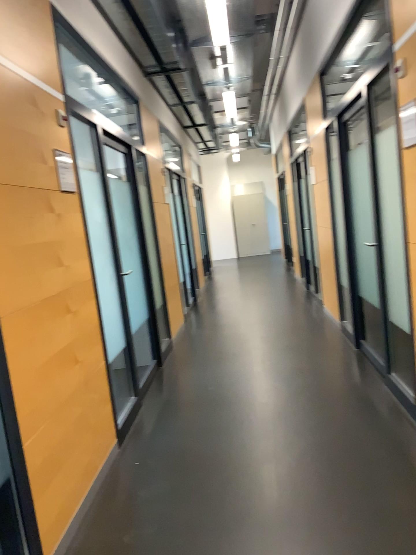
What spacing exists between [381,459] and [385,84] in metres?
2.17

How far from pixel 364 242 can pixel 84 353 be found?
7.84 ft

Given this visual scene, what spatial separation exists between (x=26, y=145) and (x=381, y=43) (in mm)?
2116

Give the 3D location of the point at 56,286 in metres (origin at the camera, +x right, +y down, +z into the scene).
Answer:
(-0.73, 0.05, 2.21)

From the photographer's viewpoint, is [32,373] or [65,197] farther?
[65,197]

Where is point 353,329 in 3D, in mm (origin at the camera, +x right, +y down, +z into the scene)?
(1314, 488, 4207)

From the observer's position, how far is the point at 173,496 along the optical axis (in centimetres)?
228

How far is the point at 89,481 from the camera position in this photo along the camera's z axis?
2.35 metres

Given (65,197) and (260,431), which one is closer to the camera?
(65,197)

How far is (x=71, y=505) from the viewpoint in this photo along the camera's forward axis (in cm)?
213

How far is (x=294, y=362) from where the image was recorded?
403cm

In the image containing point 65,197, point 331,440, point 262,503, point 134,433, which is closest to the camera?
point 262,503

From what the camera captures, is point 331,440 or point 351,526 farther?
point 331,440

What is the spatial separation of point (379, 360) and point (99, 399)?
6.64 feet

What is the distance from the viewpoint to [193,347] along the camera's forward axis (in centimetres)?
489

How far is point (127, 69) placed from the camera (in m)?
4.18

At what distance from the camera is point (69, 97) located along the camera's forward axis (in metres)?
2.69

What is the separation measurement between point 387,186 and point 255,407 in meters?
1.69

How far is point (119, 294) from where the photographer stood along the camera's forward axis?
335 cm

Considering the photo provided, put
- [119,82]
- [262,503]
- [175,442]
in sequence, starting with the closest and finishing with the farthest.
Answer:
1. [262,503]
2. [175,442]
3. [119,82]

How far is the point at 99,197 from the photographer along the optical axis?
10.5 feet

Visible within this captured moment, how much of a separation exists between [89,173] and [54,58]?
0.72 metres

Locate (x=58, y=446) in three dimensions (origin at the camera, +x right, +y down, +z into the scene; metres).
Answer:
(-0.66, 0.75, 2.04)
